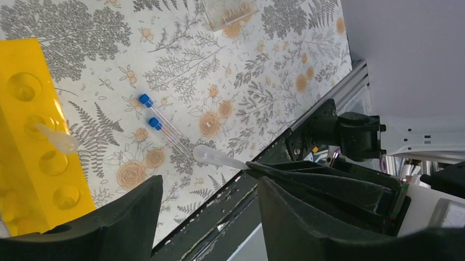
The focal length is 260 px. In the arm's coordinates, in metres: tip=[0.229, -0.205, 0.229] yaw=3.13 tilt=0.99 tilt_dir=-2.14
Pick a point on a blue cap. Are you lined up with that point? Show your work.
Blue cap: at (144, 100)
Going straight down, the gripper lands at: (103, 148)
Gap right in the picture ≈ 0.050 m
Gap up in the picture ≈ 0.062 m
Picture right, in the arm's axes = (cos(yaw), sin(yaw)) = (cos(3.13), sin(3.13)) = (-1.000, 0.012)
Picture up, in the arm's axes = (-sin(yaw), cos(yaw)) = (-0.012, -1.000)
Move = gap right × picture right + gap up × picture up = 0.050 × (-1.000, 0.012) + 0.062 × (-0.012, -1.000) = (-0.051, -0.061) m
Target = tip + move = (0.229, -0.205) + (-0.051, -0.061) = (0.178, -0.266) m
Length of the move = √((-0.051)² + (-0.061)²) = 0.080 m
Lined up (within 0.02 m)? 0.080 ≥ 0.02, so no
